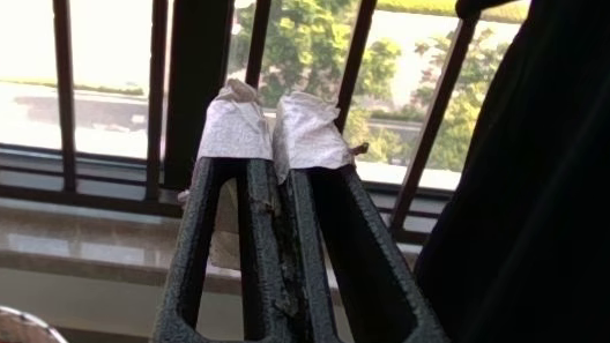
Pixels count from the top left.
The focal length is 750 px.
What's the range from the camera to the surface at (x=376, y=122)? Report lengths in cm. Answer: 129.5 centimeters
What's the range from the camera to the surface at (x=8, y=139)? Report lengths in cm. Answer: 130.4 centimeters
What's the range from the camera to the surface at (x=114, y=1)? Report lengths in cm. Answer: 111.7 centimeters
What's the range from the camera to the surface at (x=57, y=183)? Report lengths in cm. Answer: 128.3 centimeters
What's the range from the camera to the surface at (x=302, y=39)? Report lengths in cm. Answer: 116.9 centimeters
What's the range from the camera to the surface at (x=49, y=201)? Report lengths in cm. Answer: 128.1 centimeters
